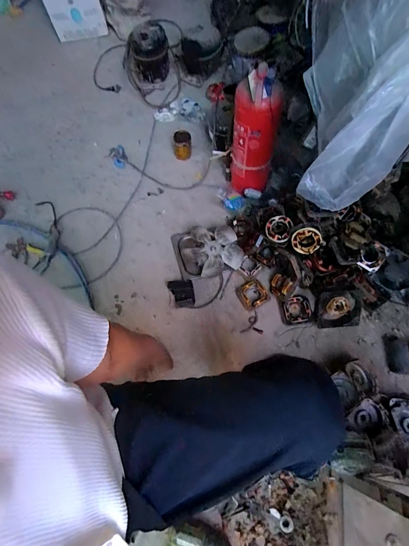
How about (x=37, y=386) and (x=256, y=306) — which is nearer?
(x=37, y=386)

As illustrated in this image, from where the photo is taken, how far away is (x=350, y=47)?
52.7 centimetres

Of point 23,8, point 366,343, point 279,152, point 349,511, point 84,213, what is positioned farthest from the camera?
point 23,8

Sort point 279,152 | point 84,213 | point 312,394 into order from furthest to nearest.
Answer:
point 279,152 → point 84,213 → point 312,394

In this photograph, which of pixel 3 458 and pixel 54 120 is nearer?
pixel 3 458

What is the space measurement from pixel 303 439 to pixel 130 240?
0.81m

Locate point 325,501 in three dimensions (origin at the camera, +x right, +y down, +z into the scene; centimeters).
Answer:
(29.2, 54.8, 73.9)

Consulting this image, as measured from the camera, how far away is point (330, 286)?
2.891ft

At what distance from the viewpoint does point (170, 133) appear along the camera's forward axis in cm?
128.0

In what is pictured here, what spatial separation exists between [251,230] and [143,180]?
44.9 centimetres

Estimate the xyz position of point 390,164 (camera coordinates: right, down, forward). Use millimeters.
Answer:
(290, -170, 482)

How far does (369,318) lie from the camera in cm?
89.8

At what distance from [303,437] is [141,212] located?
0.90 metres

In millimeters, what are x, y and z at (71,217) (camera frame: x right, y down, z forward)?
(-468, -194, 1082)

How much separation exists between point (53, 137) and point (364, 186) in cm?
130.9

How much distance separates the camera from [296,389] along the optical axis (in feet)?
1.33

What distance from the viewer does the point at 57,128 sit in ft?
4.37

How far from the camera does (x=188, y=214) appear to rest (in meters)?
1.09

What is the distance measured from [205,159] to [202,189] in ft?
0.46

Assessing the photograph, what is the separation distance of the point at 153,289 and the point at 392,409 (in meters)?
0.71

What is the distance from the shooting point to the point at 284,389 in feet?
1.35

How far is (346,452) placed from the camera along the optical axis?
23.59 inches

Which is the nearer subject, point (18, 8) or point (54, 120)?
point (54, 120)
